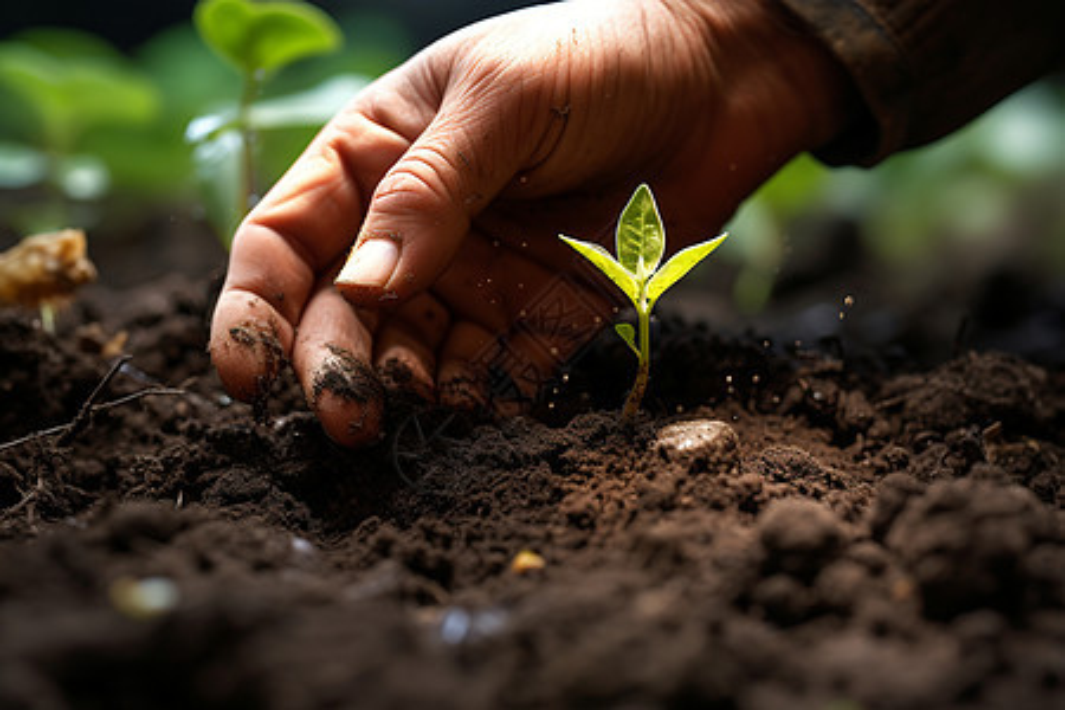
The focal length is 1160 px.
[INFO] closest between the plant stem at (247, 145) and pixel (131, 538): pixel (131, 538)
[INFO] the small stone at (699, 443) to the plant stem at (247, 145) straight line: 26.4 centimetres
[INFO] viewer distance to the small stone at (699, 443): 29.2 centimetres
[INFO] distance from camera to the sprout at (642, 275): 30.4 centimetres
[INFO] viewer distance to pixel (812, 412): 35.1 centimetres
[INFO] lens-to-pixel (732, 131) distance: 42.7 centimetres
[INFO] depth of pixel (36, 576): 22.7 centimetres
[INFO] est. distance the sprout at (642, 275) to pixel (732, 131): 14.5 centimetres
